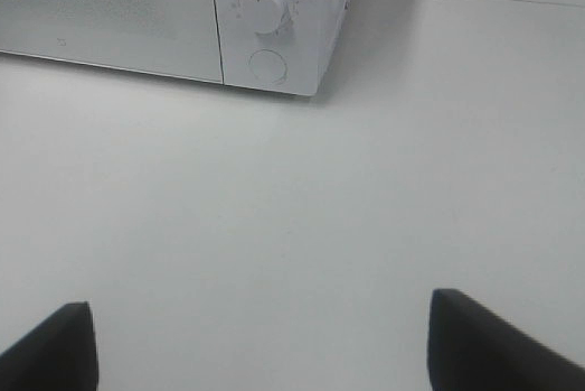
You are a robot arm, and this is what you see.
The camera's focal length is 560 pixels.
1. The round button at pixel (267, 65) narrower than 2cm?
No.
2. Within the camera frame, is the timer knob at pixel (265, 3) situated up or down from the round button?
up
